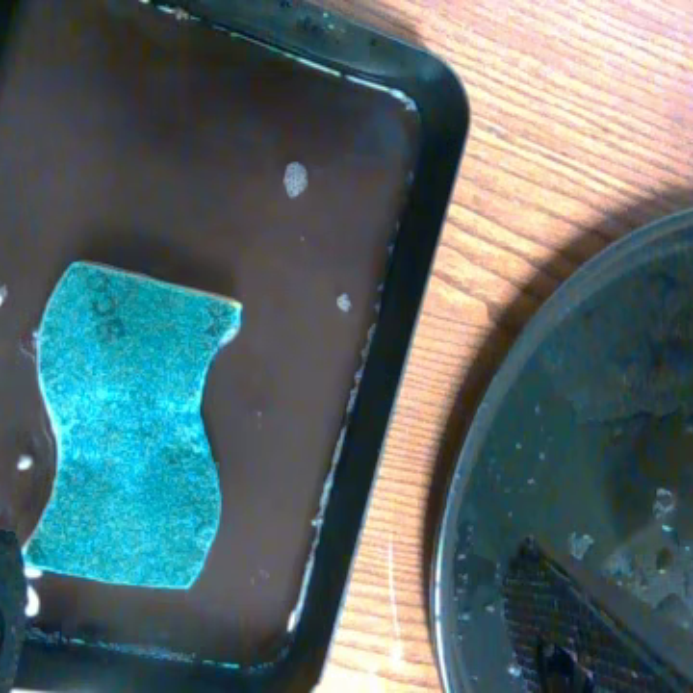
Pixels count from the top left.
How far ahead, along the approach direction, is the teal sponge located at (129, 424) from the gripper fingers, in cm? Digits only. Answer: 14.4
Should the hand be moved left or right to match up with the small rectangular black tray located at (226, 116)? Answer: left
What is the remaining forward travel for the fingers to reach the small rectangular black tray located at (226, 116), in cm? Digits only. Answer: 20.7
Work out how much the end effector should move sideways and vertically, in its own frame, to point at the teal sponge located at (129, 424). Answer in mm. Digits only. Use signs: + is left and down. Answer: 54, 68
